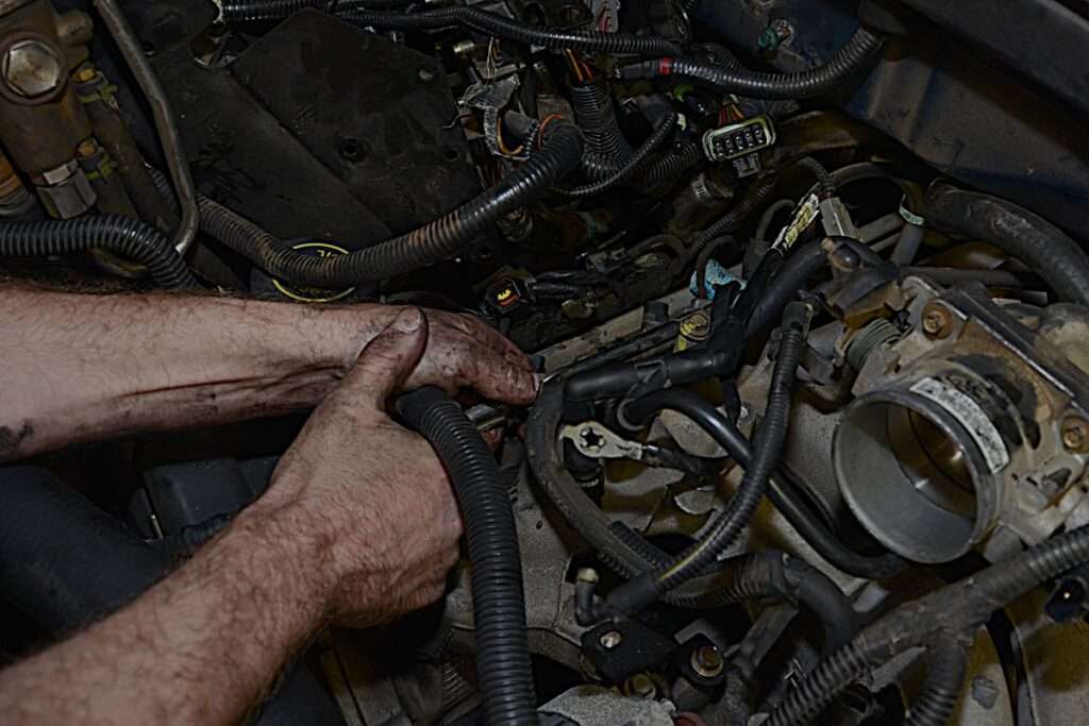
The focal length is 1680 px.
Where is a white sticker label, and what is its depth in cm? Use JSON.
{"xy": [968, 419], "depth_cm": 77.9}
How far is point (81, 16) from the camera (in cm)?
99.6
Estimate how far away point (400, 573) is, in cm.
94.8
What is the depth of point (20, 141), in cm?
99.1
